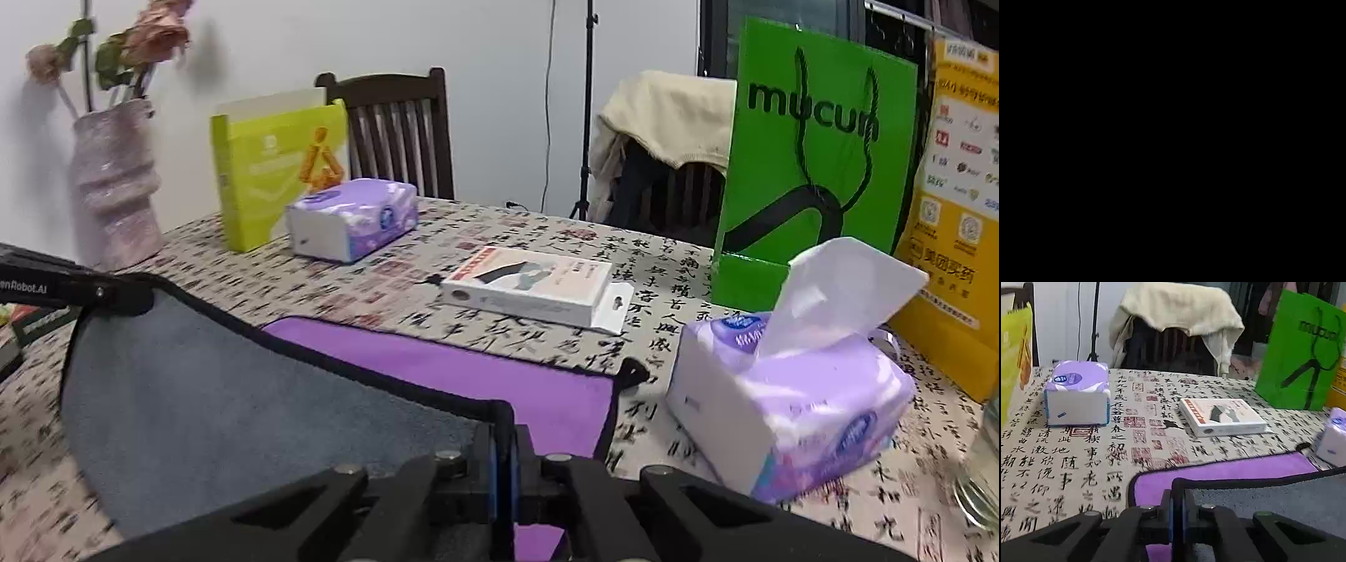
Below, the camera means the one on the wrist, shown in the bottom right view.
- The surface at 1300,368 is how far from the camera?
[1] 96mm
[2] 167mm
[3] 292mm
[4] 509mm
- 4
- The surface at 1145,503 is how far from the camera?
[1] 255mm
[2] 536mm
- 1
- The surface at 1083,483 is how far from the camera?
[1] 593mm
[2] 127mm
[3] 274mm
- 3
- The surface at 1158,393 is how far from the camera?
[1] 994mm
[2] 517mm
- 2
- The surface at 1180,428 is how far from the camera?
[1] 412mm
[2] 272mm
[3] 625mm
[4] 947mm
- 1
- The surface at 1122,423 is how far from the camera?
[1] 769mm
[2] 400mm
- 2
